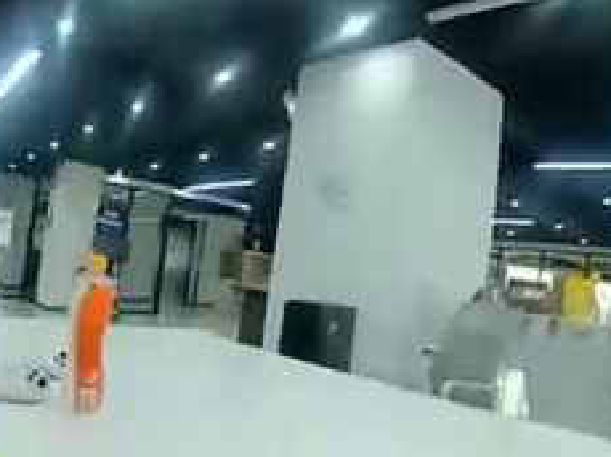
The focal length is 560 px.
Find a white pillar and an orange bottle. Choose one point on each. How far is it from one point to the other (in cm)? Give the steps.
White pillar: at (389, 187), depth ≈ 317.4 cm
Orange bottle: at (94, 290), depth ≈ 77.1 cm
Difference across the image ≈ 106.1 cm
Depth difference = 317.4 - 77.1 = 240.3 cm
Total distance = √(difference across the image² + depth difference²) = √(106.1² + 240.3²) = 262.7 cm
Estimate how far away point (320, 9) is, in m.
3.288
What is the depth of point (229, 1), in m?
3.335
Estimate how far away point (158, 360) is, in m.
1.338
